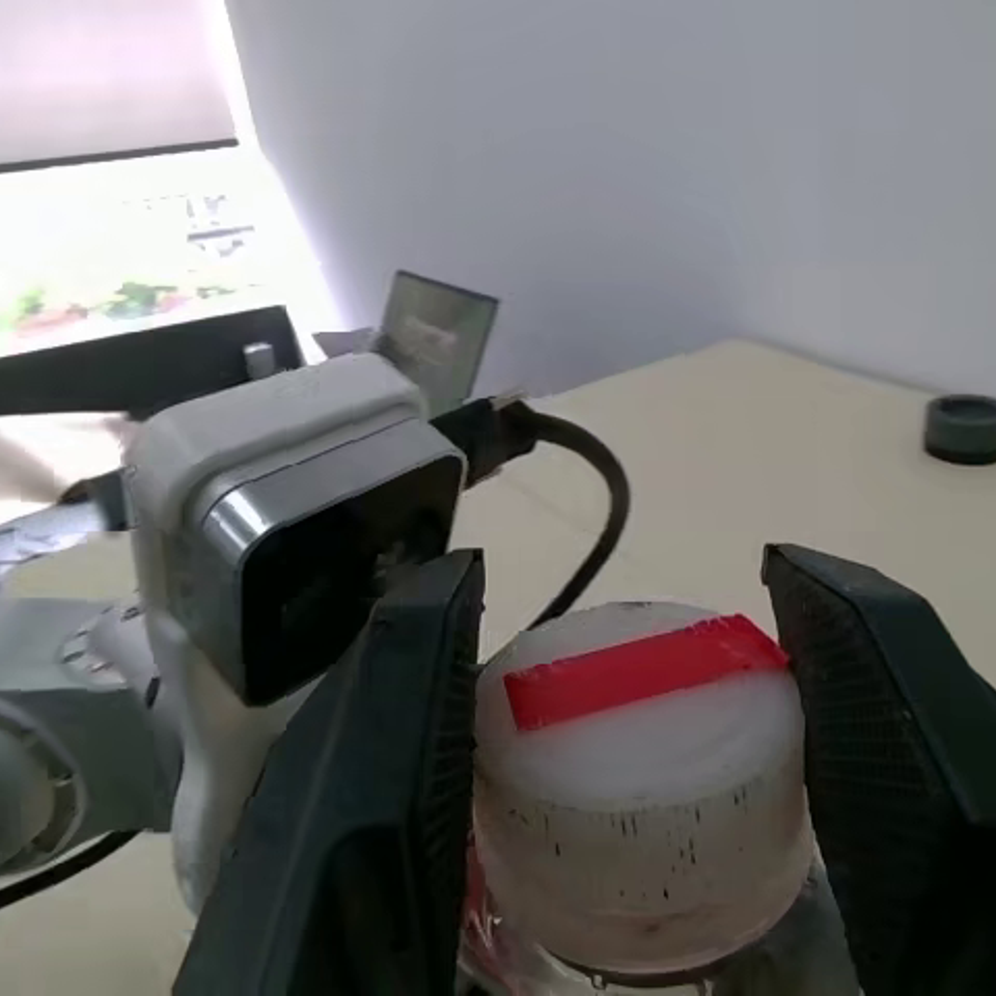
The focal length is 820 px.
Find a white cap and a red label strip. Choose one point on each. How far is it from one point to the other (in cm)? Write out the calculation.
White cap: pixel (642, 828), depth ≈ 8.0 cm
Red label strip: pixel (604, 679), depth ≈ 9.0 cm
Difference in the image plane ≈ 1.3 cm
Depth difference = 9.0 - 8.0 = 1.0 cm
Distance = √(difference in the image plane² + depth difference²) = √(1.3² + 1.0²) = 1.6 cm
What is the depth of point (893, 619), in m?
0.07
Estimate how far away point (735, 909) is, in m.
0.09
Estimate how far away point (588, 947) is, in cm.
8.8
